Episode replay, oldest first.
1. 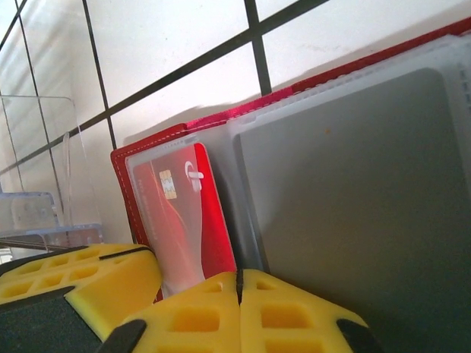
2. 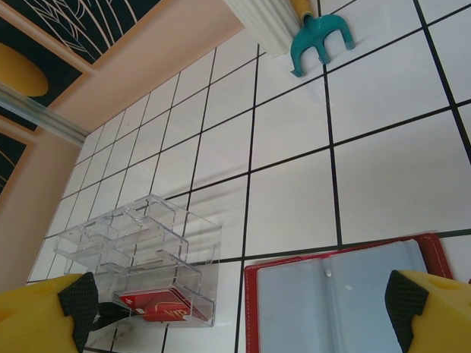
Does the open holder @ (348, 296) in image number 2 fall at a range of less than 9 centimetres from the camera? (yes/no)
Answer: No.
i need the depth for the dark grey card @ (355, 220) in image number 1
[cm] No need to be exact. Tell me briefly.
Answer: It's roughly 7 centimetres from the lens.
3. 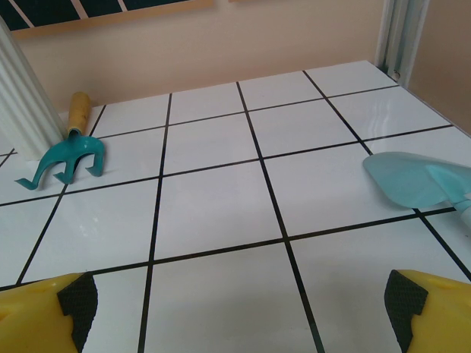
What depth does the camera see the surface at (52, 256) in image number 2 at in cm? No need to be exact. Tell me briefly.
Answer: Around 62 centimetres.
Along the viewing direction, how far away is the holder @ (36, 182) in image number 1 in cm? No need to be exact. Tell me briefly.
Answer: Estimated at 26 centimetres.
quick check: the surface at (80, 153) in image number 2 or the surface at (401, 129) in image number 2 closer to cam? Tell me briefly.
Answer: Going with the surface at (401, 129) in image number 2.
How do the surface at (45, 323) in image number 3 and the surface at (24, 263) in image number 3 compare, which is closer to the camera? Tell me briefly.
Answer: The surface at (45, 323) in image number 3 is in front.
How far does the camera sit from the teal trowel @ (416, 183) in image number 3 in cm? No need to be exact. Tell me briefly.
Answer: The camera is 22 centimetres from the teal trowel @ (416, 183) in image number 3.
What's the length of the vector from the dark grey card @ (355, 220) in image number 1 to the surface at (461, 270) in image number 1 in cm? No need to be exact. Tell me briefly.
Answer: Best guess: 2 centimetres.
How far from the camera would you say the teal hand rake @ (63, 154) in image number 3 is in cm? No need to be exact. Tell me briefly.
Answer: Somewhere near 34 centimetres.
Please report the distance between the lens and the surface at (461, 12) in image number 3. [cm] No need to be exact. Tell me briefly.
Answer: Around 35 centimetres.
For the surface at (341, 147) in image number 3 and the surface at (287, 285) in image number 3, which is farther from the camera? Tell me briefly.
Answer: The surface at (341, 147) in image number 3 sits farther back.
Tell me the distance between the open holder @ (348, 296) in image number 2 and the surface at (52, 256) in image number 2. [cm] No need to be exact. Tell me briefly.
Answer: roughly 62 centimetres
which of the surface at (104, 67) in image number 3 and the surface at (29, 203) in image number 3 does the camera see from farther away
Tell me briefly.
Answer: The surface at (104, 67) in image number 3 is deeper.
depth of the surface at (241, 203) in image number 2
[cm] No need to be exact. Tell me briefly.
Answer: Depth: 34 centimetres.
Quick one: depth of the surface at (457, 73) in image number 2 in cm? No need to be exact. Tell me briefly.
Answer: Approximately 24 centimetres.
